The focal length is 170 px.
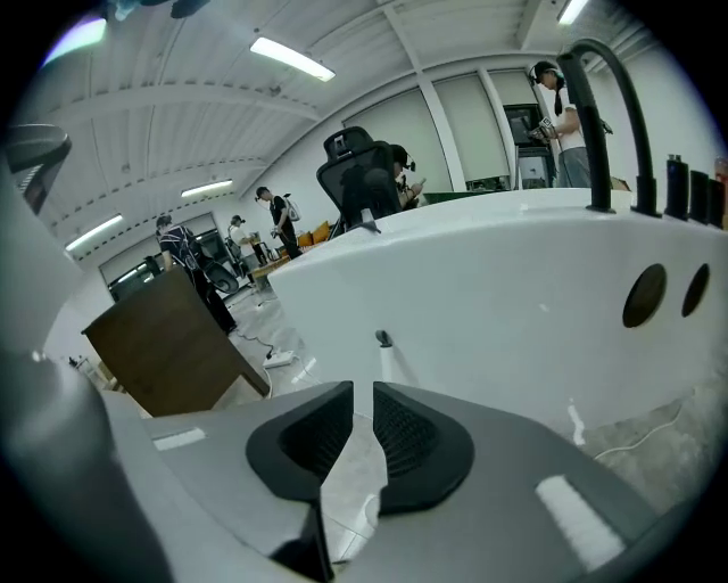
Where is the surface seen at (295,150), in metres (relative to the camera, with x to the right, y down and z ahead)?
(-1.548, -3.226, 3.015)

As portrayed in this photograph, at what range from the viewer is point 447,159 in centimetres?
214.4

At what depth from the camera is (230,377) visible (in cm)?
59.9

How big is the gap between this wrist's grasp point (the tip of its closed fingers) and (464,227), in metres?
0.175

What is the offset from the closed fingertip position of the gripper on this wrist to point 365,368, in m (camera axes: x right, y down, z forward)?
(0.010, 0.109, 0.255)

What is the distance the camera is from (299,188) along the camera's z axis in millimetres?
3488

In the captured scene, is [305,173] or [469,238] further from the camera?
[305,173]

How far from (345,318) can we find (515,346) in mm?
274

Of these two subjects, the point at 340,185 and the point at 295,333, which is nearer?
the point at 340,185

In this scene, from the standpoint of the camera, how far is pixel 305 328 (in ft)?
1.240

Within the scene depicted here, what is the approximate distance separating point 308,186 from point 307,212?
61.1 cm

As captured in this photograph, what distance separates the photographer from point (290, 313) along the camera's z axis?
37.2 centimetres

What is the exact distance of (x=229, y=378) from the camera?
593 millimetres

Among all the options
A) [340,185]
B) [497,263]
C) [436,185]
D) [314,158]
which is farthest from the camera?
[314,158]

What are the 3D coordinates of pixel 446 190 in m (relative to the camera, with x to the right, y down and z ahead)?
(1.394, -1.776, 2.494)

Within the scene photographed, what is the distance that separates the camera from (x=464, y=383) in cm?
26.5

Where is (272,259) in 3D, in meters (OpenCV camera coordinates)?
(-1.602, -0.628, 2.747)

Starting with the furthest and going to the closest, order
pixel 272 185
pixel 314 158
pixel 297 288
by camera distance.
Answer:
pixel 272 185
pixel 314 158
pixel 297 288

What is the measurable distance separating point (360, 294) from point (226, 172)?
4.616 metres

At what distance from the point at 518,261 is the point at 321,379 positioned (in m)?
0.838

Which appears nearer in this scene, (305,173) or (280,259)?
(280,259)

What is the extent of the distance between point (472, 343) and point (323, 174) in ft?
3.954

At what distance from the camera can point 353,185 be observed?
963 mm

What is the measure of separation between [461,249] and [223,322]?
2384 mm

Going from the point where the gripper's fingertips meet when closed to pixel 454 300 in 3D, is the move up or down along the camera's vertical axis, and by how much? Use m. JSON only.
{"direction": "up", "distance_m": 0.047}

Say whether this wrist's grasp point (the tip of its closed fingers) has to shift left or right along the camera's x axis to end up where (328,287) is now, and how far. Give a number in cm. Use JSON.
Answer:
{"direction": "left", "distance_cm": 5.3}

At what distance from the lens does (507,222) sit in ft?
0.442
